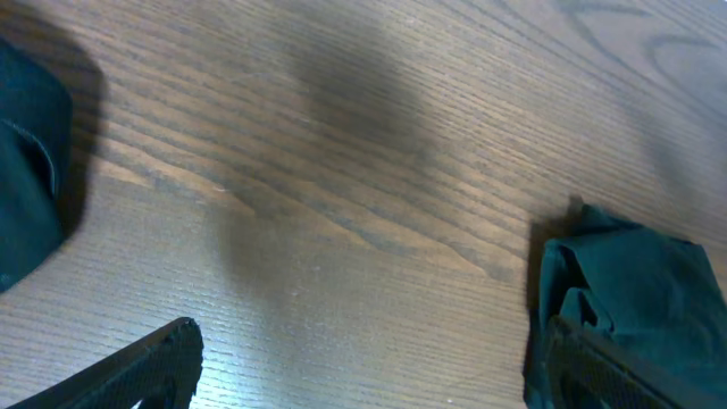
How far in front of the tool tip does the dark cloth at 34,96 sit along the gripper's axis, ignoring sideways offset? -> Around 9.4 cm to go.
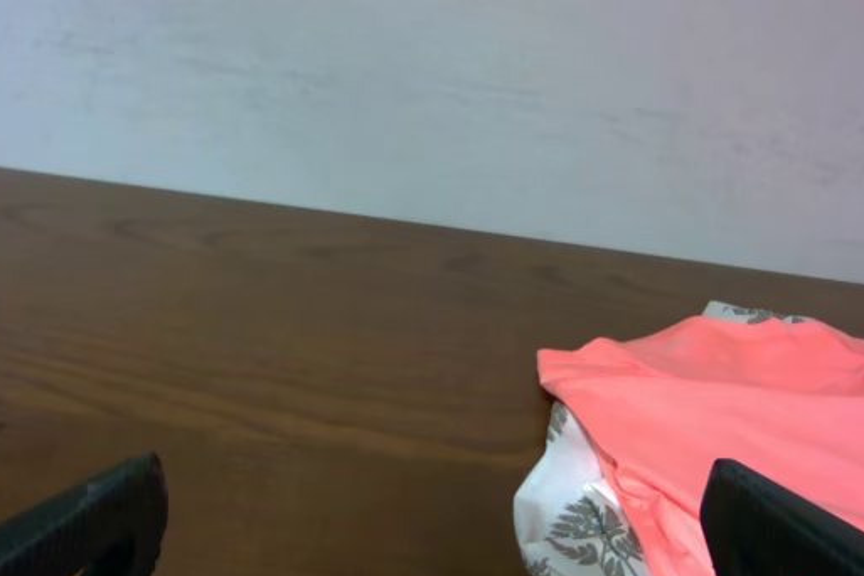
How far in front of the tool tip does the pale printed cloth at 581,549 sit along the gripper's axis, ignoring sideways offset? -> Around 11.4 cm to go.
